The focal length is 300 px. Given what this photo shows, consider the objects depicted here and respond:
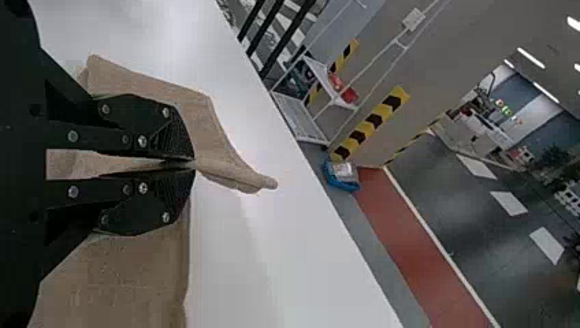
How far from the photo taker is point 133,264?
291 mm

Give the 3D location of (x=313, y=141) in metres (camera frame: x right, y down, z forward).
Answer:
(0.158, -0.172, 2.404)

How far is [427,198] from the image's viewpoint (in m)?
3.37

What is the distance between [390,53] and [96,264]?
2.31 m

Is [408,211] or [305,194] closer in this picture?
[305,194]

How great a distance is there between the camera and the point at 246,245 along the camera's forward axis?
0.40 m

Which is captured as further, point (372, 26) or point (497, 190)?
point (497, 190)

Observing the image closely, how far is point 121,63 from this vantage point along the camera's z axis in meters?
0.49

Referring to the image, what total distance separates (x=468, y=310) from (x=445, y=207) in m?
1.47

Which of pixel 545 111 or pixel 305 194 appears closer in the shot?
pixel 305 194

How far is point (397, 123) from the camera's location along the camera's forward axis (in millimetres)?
2423

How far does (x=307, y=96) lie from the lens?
9.188ft

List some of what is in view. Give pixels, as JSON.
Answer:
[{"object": "towel", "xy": [226, 155]}]

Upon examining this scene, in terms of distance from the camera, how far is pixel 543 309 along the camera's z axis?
10.354 feet

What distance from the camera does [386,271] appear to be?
1.99 metres

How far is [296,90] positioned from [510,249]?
3.56 m

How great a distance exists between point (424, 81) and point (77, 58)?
83.87 inches

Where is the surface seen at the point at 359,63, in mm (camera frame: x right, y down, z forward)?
(527, -809, 2414)
